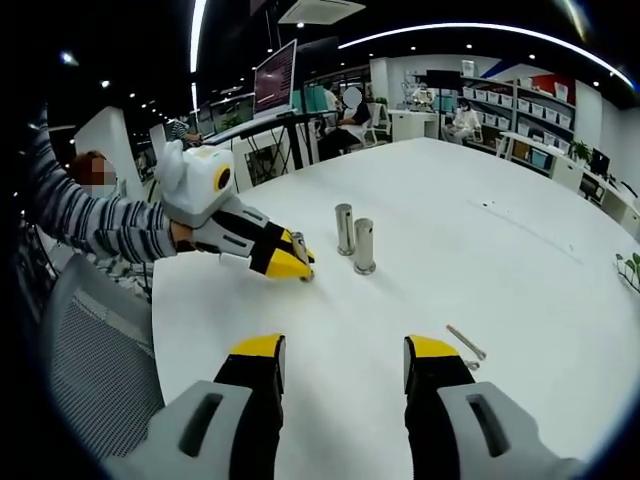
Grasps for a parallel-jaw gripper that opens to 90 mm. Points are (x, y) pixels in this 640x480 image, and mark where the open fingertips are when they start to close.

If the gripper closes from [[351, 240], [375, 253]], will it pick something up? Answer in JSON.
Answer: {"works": true}

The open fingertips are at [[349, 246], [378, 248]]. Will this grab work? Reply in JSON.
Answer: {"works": true}

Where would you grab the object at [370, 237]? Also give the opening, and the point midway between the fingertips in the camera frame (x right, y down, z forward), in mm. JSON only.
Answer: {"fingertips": [[344, 256], [382, 236]], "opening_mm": 55, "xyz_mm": [36, 2, 233]}

